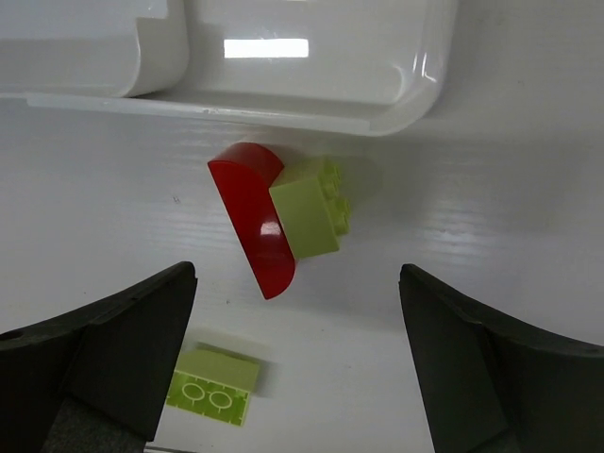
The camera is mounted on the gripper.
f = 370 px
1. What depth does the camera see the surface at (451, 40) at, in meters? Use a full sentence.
Looking through the camera, the surface at (451, 40) is about 0.136 meters away.
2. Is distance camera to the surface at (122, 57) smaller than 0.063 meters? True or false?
False
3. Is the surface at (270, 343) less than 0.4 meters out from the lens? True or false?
True
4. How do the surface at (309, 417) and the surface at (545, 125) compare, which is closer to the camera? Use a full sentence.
Between the surface at (309, 417) and the surface at (545, 125), the one closer to the camera is the surface at (545, 125).
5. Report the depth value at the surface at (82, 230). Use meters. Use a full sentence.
The estimated depth of the surface at (82, 230) from the camera is 0.195 meters.
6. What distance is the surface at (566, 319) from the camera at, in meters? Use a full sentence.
The z-distance from the camera to the surface at (566, 319) is 0.179 meters.
